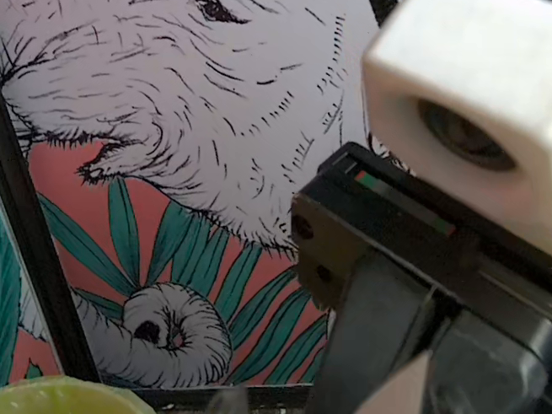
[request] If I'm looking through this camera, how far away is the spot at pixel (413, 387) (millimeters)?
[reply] 112 millimeters
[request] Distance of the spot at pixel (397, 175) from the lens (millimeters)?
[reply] 156 millimeters
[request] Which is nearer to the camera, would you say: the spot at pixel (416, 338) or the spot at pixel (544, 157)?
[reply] the spot at pixel (544, 157)
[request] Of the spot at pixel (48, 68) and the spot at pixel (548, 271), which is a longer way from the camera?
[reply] the spot at pixel (48, 68)
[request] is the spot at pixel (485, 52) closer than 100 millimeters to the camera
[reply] yes
